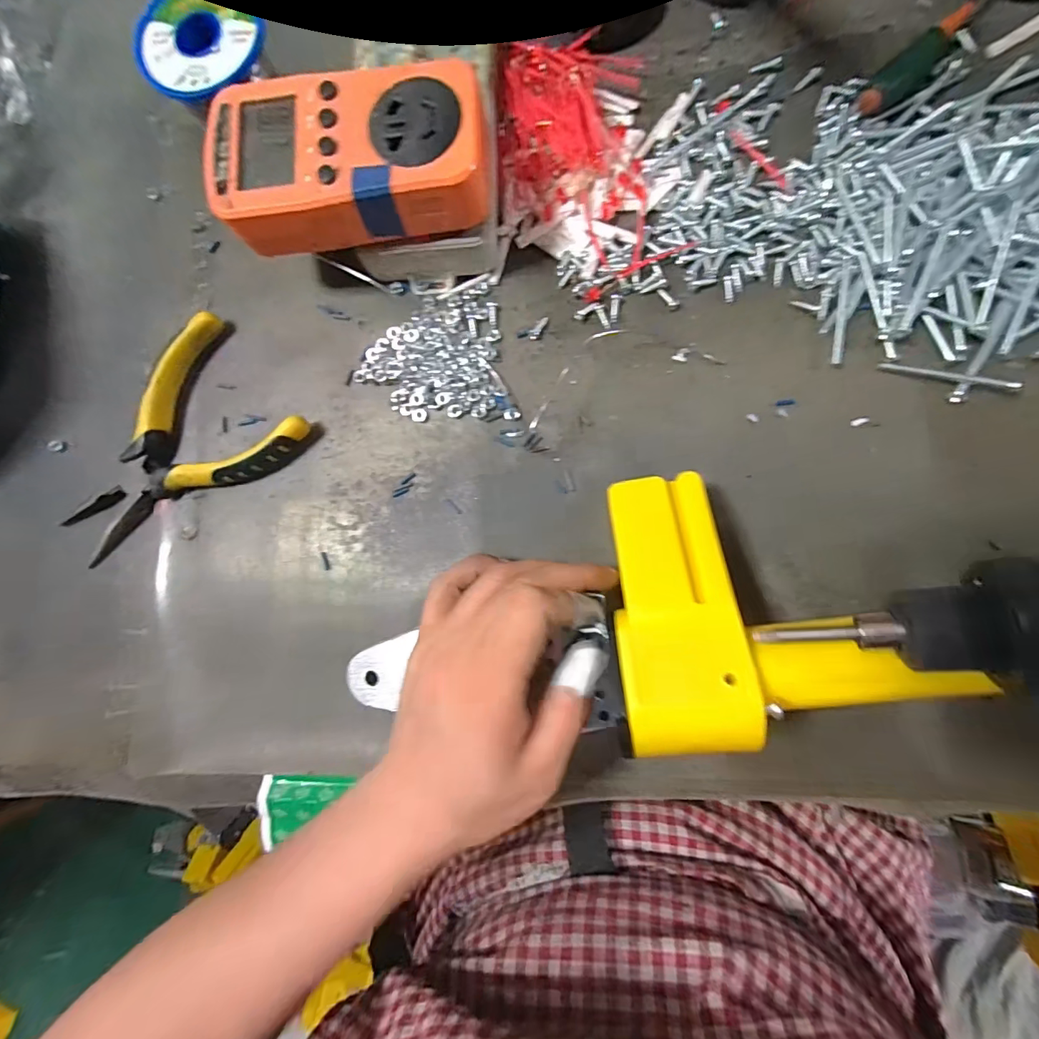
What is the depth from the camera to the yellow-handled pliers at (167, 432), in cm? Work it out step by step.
Edge pixels: (209, 312), (90, 568)
Actual size across the line of sight ≈ 16.0 cm
Size in pixels = √((209 - 90)² + (568 - 312)²) = 282 px
Focal length ≈ 470 px
Distance = focal length · actual size / size in pixels = 470 · 16.0 / 282 = 26.7 cm
